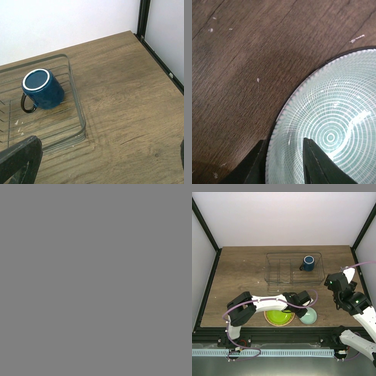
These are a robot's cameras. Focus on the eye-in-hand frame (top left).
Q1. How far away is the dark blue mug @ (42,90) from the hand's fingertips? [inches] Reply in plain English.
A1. Roughly 12.7 inches.

